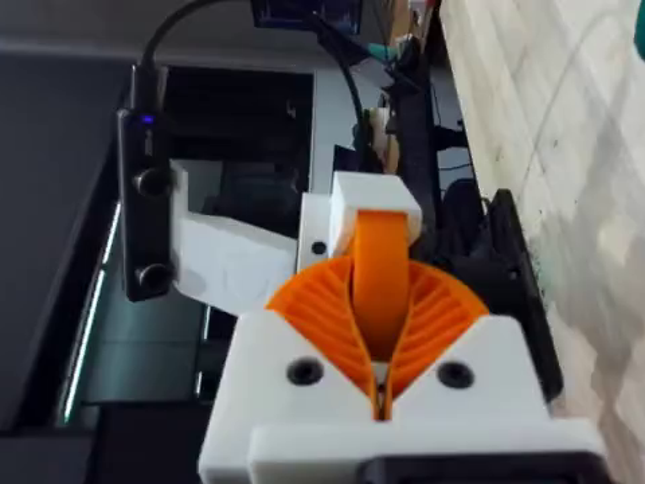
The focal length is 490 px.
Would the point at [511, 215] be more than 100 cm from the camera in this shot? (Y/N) N
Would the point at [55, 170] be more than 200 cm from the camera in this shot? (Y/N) Y
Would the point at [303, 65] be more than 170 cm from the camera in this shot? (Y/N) Y
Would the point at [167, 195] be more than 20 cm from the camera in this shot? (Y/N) Y
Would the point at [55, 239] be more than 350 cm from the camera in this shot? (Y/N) N
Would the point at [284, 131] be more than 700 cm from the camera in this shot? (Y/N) N
